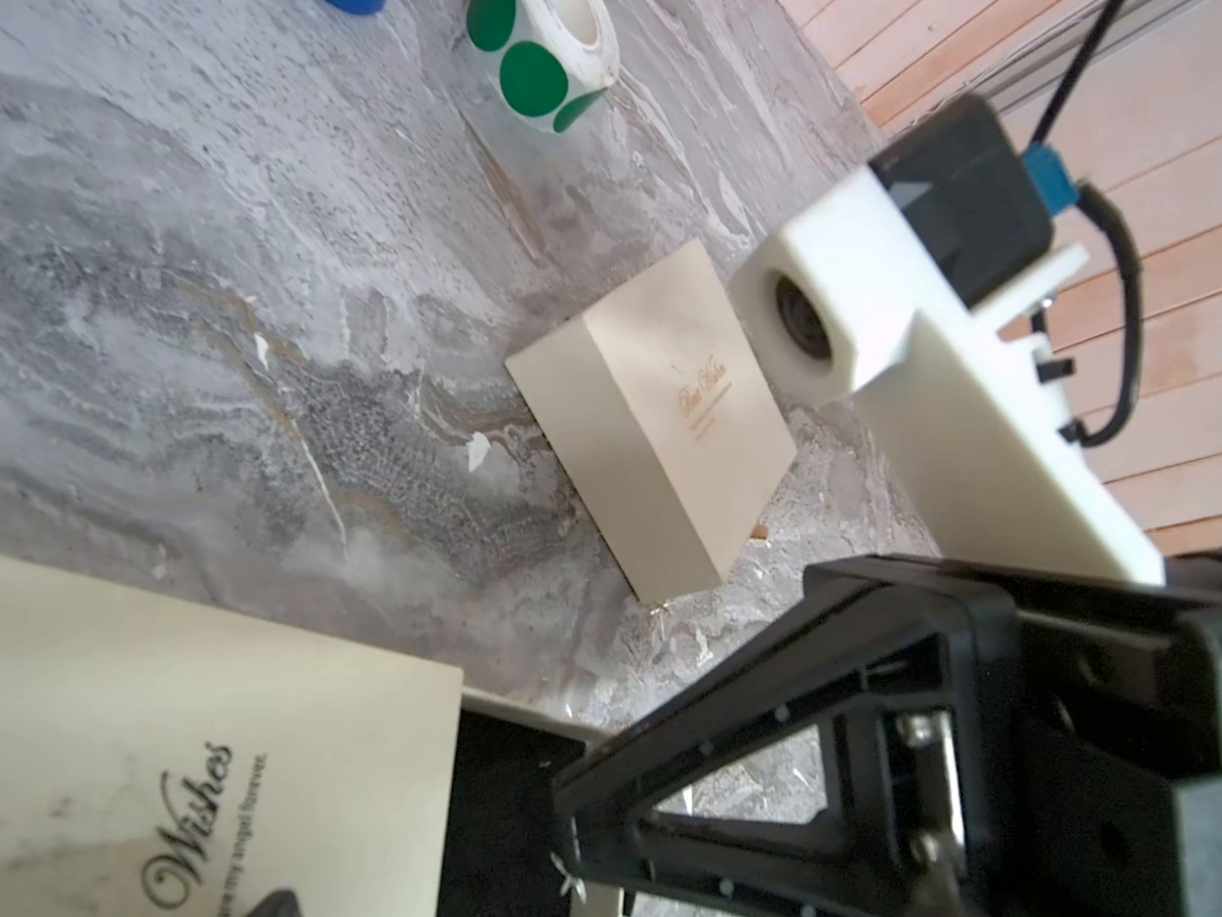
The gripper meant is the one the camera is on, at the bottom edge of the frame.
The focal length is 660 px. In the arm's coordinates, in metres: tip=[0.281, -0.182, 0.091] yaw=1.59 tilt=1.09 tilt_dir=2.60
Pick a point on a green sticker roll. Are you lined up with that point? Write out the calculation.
Green sticker roll: at (549, 38)
Spot straight below the gripper: (447, 888)
Error right in the image ≈ 0.016 m
Error up in the image ≈ 0.239 m
Image right, in the arm's axes = (cos(yaw), sin(yaw)) = (cos(1.59), sin(1.59)) = (-0.019, 1.000)
Image up, in the arm's axes = (-sin(yaw), cos(yaw)) = (-1.000, -0.019)
Move = error right · image right + error up · image up = 0.016 · (-0.019, 1.000) + 0.239 · (-1.000, -0.019) = (-0.239, 0.011) m
Target = tip + move = (0.281, -0.182) + (-0.239, 0.011) = (0.042, -0.171) m
Distance to move = √((-0.239)² + 0.011²) = 0.239 m
Lined up (within 0.02 m)? 0.239 ≥ 0.02, so no
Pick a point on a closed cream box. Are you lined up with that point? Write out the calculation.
Closed cream box: at (662, 425)
Spot straight below the gripper: (447, 888)
Error right in the image ≈ 0.063 m
Error up in the image ≈ 0.117 m
Image right, in the arm's axes = (cos(yaw), sin(yaw)) = (cos(1.59), sin(1.59)) = (-0.019, 1.000)
Image up, in the arm's axes = (-sin(yaw), cos(yaw)) = (-1.000, -0.019)
Move = error right · image right + error up · image up = 0.063 · (-0.019, 1.000) + 0.117 · (-1.000, -0.019) = (-0.118, 0.061) m
Target = tip + move = (0.281, -0.182) + (-0.118, 0.061) = (0.163, -0.121) m
Distance to move = √((-0.118)² + 0.061²) = 0.133 m
Lined up (within 0.02 m)? 0.133 ≥ 0.02, so no
